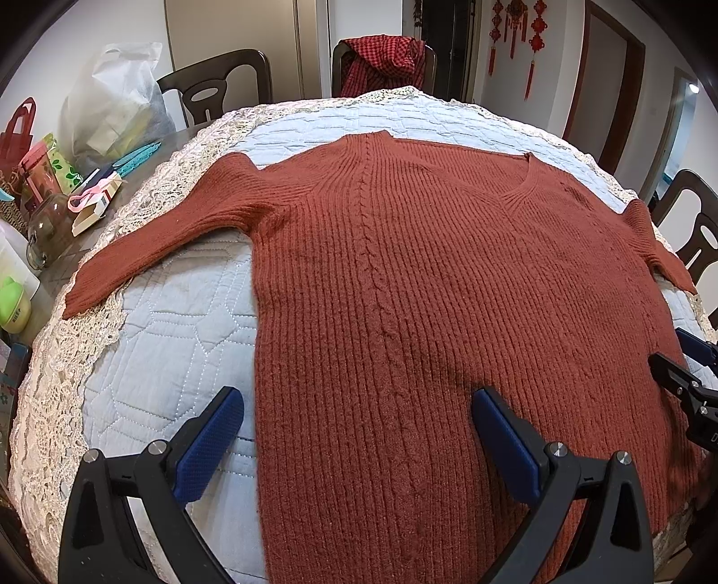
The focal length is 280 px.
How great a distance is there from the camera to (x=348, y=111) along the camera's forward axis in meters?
0.363

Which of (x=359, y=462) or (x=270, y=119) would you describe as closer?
(x=359, y=462)

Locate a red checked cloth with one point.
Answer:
[382,59]

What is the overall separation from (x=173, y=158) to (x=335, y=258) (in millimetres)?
388

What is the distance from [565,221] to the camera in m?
0.185

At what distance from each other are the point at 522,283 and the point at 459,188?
0.346ft

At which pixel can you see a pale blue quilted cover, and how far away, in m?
(171, 342), 0.126 m

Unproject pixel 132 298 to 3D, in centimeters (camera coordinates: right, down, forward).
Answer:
(-15.2, -0.7, 14.5)

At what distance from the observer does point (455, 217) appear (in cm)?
17.6

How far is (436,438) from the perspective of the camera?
93 millimetres

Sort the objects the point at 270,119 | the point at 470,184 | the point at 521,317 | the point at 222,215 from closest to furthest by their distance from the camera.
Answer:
the point at 521,317, the point at 222,215, the point at 470,184, the point at 270,119

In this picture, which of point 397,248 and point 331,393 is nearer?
point 331,393

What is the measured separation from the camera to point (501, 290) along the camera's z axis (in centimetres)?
13.5

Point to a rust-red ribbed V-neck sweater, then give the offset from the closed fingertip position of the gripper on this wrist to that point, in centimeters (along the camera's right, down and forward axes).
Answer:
[426, 288], offset (3.6, -4.5, 0.5)

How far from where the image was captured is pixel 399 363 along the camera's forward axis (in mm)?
111

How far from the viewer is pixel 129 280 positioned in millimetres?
152

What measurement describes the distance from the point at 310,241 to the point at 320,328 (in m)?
0.060

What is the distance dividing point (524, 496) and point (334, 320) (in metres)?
0.102

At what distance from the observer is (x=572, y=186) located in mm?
225

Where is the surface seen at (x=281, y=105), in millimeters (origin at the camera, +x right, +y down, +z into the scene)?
(-158, -435, 462)
